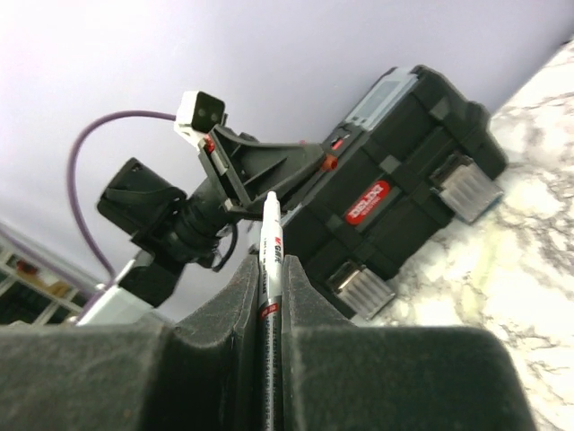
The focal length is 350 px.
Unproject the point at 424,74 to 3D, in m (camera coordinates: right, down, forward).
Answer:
(0.189, -0.199, 0.488)

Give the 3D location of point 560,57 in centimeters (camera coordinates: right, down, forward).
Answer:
(48.3, -28.6, 62.1)

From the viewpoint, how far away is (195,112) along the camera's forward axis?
35.8 cm

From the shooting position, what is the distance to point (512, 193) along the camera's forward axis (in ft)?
1.675

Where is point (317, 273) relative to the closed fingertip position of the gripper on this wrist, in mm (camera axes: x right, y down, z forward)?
(51, 67, 401)

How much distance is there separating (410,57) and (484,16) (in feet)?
0.506

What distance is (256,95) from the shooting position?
652 millimetres

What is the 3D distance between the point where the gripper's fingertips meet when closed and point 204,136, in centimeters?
23.9

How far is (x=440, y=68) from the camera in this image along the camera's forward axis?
672 millimetres

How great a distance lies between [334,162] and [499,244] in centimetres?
31.2

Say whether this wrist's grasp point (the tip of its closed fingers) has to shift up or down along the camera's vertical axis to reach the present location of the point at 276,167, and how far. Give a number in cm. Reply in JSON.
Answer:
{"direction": "up", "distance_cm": 6.4}

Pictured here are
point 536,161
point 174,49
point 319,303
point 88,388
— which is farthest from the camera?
point 174,49

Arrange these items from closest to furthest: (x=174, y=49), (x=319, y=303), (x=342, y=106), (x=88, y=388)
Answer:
(x=88, y=388), (x=319, y=303), (x=174, y=49), (x=342, y=106)

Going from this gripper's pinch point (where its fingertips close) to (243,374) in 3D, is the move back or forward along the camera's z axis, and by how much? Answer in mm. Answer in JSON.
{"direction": "back", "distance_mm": 97}

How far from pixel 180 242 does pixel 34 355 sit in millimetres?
352

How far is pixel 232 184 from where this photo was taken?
0.325 m

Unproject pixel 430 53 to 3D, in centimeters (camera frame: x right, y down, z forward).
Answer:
(26.6, -30.9, 65.9)

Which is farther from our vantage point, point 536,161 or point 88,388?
point 536,161

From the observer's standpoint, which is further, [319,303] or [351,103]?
[351,103]

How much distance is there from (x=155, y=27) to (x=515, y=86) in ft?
2.280

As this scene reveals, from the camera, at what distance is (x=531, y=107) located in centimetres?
59.4

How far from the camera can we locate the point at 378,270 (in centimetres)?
57.2

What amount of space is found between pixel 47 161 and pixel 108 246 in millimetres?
198

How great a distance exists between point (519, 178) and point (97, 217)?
754 mm

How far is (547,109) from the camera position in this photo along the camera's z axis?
56.0 centimetres

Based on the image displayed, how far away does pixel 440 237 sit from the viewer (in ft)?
1.864

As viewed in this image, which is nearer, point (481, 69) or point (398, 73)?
point (398, 73)
